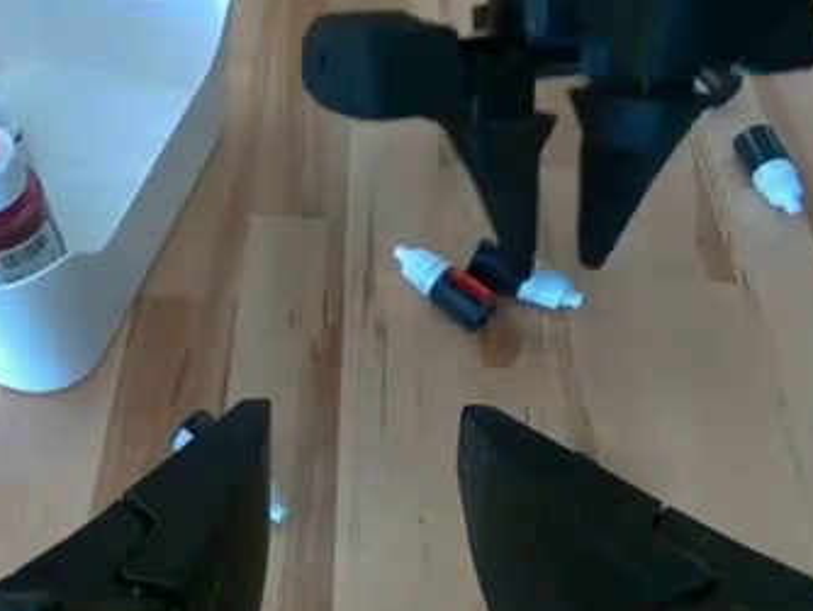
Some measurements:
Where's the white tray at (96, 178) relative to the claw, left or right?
left
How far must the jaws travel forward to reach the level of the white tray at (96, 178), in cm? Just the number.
28.0
